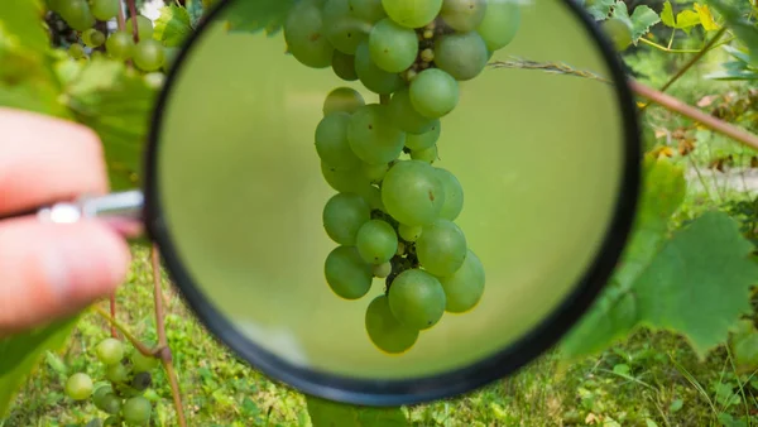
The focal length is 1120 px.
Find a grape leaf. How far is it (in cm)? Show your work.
Location: (632, 263)
Endpoints: (586, 354), (675, 167)
Apparent span = √((675 − 586)² + (354 − 167)²) = 207 px
Actual span ≈ 8.2 cm
Distance from the camera = focal length × actual span / apparent span = 1120 × 8.2 / 207 = 44.4 cm
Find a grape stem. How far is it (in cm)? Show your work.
Location: (124, 332)
Endpoints: (94, 306), (153, 355)
Apparent span = √((153 − 94)² + (355 − 306)²) = 77 px
Actual span ≈ 3.7 cm
Distance from the camera = focal length × actual span / apparent span = 1120 × 3.7 / 77 = 53.8 cm
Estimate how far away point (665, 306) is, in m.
0.437
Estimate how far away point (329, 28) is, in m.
0.410
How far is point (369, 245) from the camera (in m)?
0.416
